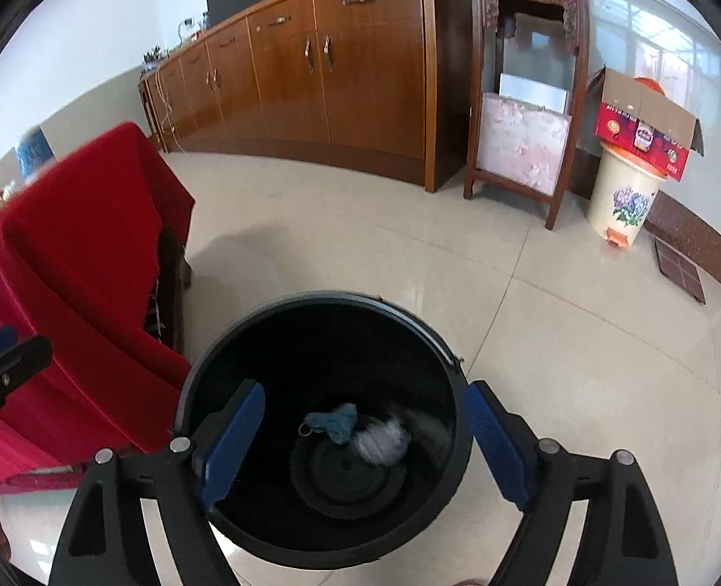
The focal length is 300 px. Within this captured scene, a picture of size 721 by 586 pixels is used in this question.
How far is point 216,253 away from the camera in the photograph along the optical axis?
0.780 m

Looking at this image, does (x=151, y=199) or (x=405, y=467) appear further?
(x=151, y=199)

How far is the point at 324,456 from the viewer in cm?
39.3

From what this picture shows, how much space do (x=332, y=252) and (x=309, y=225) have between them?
0.507ft

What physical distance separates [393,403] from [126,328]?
1.066ft

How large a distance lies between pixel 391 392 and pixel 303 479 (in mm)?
194

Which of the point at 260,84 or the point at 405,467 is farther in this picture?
the point at 260,84

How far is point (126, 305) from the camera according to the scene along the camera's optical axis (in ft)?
0.969

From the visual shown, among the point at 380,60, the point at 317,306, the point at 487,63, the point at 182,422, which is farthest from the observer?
the point at 487,63

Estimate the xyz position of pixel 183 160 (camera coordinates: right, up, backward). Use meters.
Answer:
(-1.215, 0.922, -1.626)

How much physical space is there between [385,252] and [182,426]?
591 millimetres

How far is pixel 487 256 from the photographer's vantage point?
2.224 feet

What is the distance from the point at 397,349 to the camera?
0.950ft

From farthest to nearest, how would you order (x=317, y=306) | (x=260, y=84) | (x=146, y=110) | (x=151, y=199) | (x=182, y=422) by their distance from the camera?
1. (x=146, y=110)
2. (x=260, y=84)
3. (x=151, y=199)
4. (x=317, y=306)
5. (x=182, y=422)

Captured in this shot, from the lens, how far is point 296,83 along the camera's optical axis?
888 mm

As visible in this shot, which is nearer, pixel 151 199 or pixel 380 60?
pixel 151 199

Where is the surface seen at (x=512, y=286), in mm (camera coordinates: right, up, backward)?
(339, 18, -602)

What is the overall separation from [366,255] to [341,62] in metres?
0.664

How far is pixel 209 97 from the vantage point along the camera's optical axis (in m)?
1.191

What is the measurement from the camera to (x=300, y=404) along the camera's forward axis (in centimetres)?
38.5

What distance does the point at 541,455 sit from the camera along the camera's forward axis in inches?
2.52

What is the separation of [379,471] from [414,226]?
2.002 ft

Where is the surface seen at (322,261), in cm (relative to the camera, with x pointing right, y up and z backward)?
(-9.2, 7.6, -70.5)
